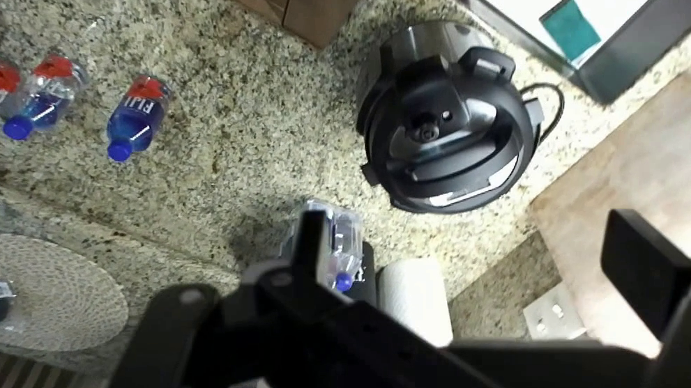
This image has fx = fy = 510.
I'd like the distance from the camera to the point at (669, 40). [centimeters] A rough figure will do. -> 85
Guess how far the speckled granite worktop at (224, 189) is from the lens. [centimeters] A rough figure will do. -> 103
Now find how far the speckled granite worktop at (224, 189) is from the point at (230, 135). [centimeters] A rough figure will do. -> 13
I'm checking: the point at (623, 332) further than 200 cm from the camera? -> no
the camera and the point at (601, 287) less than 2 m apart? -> yes
